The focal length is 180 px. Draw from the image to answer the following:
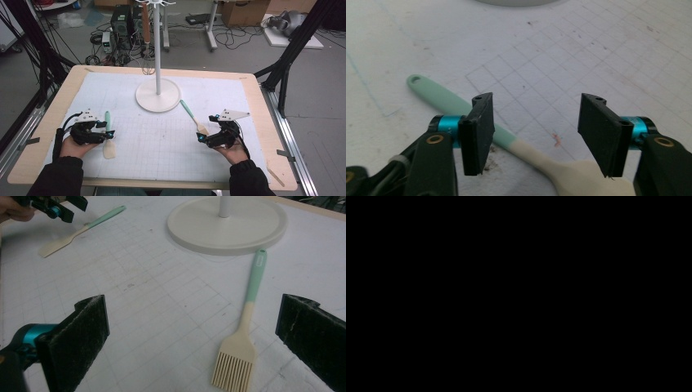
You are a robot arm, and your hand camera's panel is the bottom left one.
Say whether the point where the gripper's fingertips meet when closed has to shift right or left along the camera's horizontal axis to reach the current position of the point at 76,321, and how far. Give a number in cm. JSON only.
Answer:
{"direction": "left", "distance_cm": 4.5}

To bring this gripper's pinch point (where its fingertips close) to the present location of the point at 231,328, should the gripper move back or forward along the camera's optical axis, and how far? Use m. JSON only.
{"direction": "forward", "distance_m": 0.070}

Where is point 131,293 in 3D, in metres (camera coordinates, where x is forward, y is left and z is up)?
(0.233, 0.055, 0.001)

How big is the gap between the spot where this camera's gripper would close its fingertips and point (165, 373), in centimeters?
8.3

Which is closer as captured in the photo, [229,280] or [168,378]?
[168,378]

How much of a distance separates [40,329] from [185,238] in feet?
0.82

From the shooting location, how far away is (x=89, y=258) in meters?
0.30

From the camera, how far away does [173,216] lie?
34.3 centimetres

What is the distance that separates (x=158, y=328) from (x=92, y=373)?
7.7 centimetres

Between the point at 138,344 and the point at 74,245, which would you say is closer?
the point at 138,344

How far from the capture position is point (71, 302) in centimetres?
23.3

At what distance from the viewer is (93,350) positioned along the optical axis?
77mm

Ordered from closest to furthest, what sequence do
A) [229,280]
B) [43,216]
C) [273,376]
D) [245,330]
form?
[273,376], [245,330], [229,280], [43,216]

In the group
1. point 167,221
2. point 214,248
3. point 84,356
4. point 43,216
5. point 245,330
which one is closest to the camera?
point 84,356

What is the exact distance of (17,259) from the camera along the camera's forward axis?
0.32 metres

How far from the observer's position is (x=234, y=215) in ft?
1.04

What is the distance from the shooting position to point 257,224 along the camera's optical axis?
0.948 ft

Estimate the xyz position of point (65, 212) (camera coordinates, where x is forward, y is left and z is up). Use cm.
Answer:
(30.0, 18.4, 13.8)

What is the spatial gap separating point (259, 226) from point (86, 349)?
0.30m

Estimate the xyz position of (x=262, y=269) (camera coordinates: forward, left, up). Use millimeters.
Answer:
(228, -115, 32)

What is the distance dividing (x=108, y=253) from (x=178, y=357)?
21.7 cm

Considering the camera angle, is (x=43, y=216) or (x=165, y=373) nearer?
(x=165, y=373)

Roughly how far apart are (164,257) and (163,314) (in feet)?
0.35

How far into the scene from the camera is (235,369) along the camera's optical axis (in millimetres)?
150

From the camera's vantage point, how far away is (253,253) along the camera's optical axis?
25.8 cm

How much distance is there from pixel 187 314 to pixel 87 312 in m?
0.14

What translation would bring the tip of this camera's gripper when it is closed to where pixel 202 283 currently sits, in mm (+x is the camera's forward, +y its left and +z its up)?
(116, -29, 19)
